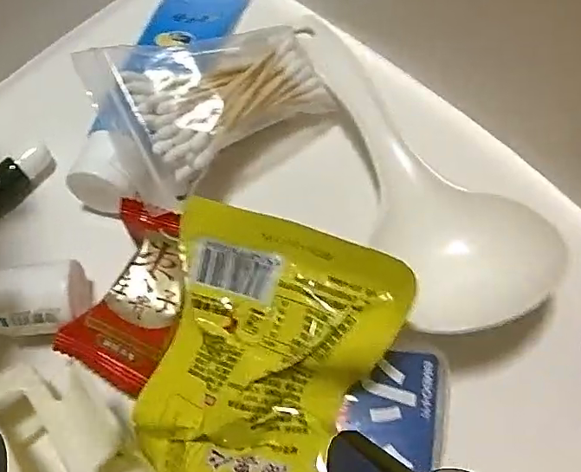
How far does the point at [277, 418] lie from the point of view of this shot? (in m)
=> 0.18 m
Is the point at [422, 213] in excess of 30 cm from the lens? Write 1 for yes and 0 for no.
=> 0
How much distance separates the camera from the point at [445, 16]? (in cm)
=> 24 cm
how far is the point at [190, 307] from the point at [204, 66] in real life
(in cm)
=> 10 cm
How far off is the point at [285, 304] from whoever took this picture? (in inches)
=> 7 in
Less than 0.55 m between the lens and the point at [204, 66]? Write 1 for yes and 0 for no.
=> 1
